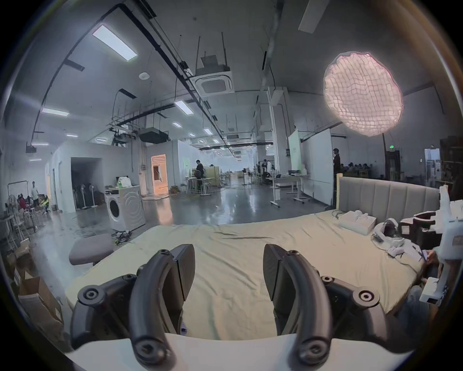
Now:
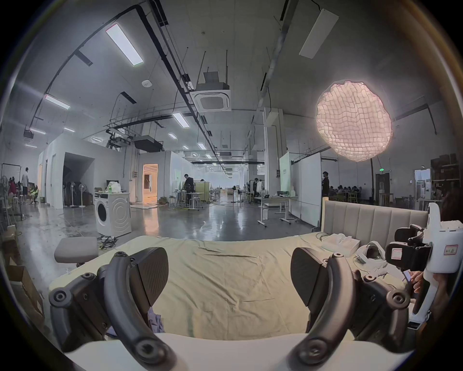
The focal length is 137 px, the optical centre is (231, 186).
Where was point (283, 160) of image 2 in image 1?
[292, 139]
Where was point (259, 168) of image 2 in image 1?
[268, 149]
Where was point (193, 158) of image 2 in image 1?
[200, 144]
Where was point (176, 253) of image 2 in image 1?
[192, 239]
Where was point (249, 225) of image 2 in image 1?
[262, 207]
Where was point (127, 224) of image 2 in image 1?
[141, 217]
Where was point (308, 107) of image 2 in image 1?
[313, 84]
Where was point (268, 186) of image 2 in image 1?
[279, 166]
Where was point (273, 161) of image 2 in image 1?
[282, 141]
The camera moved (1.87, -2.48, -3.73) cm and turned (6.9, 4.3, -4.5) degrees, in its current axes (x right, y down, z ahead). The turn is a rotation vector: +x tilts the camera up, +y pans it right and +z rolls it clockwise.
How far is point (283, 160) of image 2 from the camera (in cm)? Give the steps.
In image 1: (292, 139)
Lens distortion: too large to triangulate
Depth ≈ 459.5 cm
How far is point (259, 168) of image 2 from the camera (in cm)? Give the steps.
In image 1: (268, 149)
Lens distortion: small
Corrected for the turn = (268, 149) rotated by (-6.9, -4.3, 4.5) degrees = (258, 169)
Parallax in x = 258 - 259 = -1 px, too small to triangulate
Depth ≈ 753.5 cm
